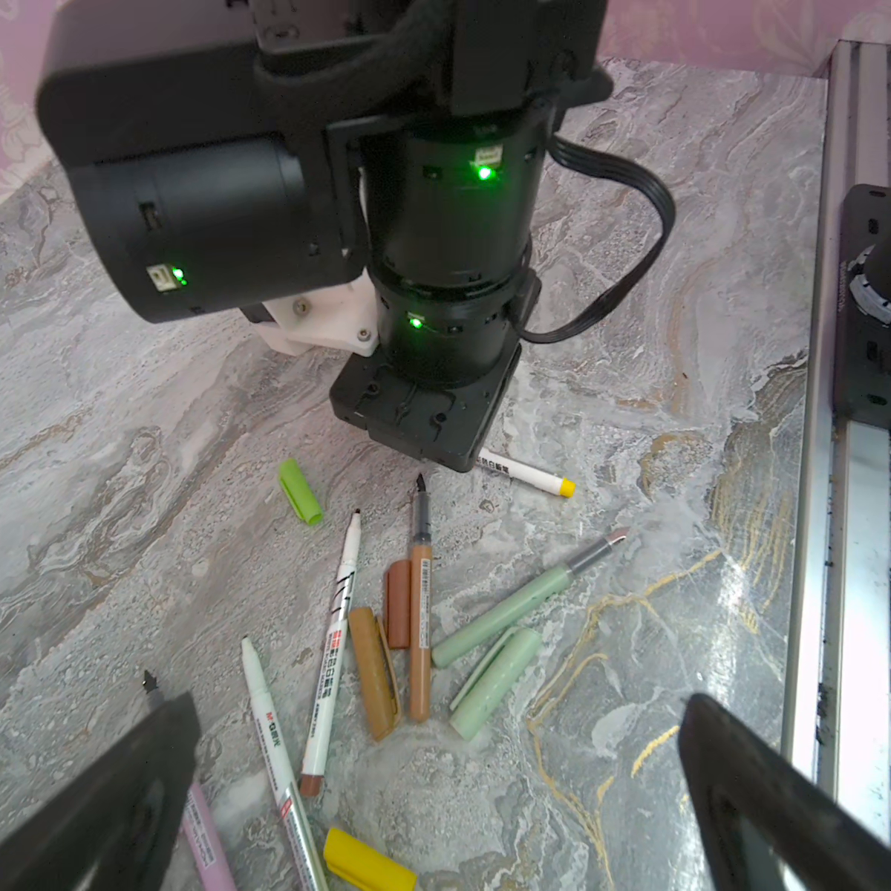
**Suppose a hand presses on the camera-view left side of the pink pen at column 197, row 827 and shoves it sideways; will the pink pen at column 197, row 827 go away from the gripper or toward the gripper?**
toward the gripper

**If this image were rotated 180 degrees, which side of the gripper would the white pen at column 335, row 635 be on, right or left?**
right

**When the bright green cap at column 291, row 477 is dragged toward the photo's centre, which side of it leads, right or left?**
right

**Pushing the pink pen at column 197, row 827 leftward: does that bring it nearer the image centre?**
no

**If the robot must leave behind whichever item appears nearer the bottom of the photo, which of the yellow pen cap at column 350, row 858 or the bright green cap at column 291, row 477 does it take?**
the bright green cap

**Suppose the gripper picks items starting from the bottom of the frame and working up. Which of the brown pen at column 420, row 647 or the pink pen at column 197, row 827 does it pick second?**
the brown pen

